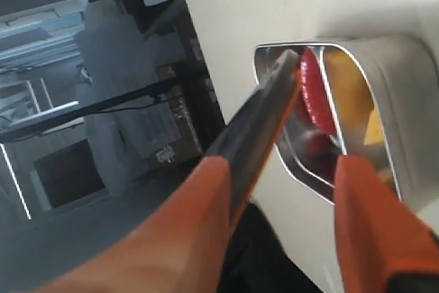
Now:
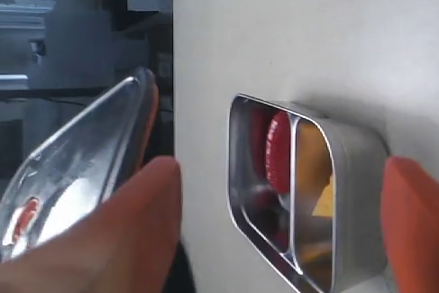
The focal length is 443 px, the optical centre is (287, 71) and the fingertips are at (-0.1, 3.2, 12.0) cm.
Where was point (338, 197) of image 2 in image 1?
[383, 116]
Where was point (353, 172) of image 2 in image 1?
[394, 85]
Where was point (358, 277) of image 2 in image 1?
[431, 193]
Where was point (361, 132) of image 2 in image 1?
[393, 41]
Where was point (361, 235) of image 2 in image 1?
[422, 150]
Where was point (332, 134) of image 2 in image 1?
[361, 53]
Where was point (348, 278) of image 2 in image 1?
[419, 196]
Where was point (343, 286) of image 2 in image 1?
[417, 208]
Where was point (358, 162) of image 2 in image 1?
[397, 73]
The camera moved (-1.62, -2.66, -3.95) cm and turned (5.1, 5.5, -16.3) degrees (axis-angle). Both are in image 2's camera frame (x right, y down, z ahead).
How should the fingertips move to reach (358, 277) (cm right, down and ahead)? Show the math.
In image 1: (431, 193)
Lens distortion: small
Without the rotation = (431, 193) rotated by (-5.1, -5.5, 16.3) degrees = (344, 263)
Shift in x = 344 - 358 = -14 px
Pixels from centre = 344 - 287 = 57 px
Depth = (focal length * move right - pixels from centre * move ahead) / shift = (443 * (-1.62) - 57 * (-3.95)) / (-14) = (-717.66 - (-225.15)) / (-14) = -492.51 / (-14) = 35.2 cm
Right of the camera ≈ 5.6 cm
Down from the camera ≈ 16.2 cm
From the fingertips = (right, down, depth) - fingertips = (5.6, 16.2, 35.2) - (-0.1, 3.2, 12.0) = (5.7, 13.0, 23.2) cm
Between the fingers? no
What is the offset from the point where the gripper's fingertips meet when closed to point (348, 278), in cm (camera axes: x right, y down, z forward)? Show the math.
In image 1: (419, 196)
Lens distortion: small
Without the rotation = (419, 196) rotated by (-5.1, -5.5, 16.3) degrees = (332, 263)
Shift in x = 332 - 348 = -16 px
Pixels from centre = 332 - 287 = 45 px
Depth = (focal length * move right - pixels from centre * move ahead) / shift = (443 * (-1.62) - 45 * (-3.95)) / (-16) = (-717.66 - (-177.75)) / (-16) = -539.91 / (-16) = 33.7 cm
Right of the camera ≈ 4.6 cm
Down from the camera ≈ 15.6 cm
From the fingertips = (right, down, depth) - fingertips = (4.6, 15.6, 33.7) - (-0.1, 3.2, 12.0) = (4.7, 12.4, 21.7) cm
Between the fingers? no
